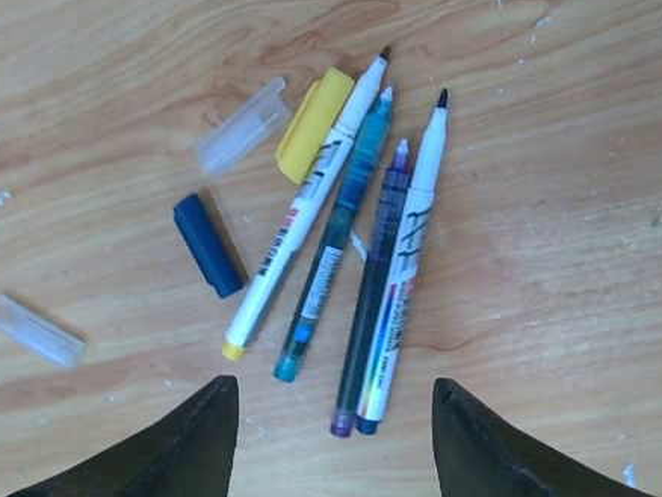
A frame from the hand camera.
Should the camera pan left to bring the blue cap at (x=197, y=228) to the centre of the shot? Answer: yes
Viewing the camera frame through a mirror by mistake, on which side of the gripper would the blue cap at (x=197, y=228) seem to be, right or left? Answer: right
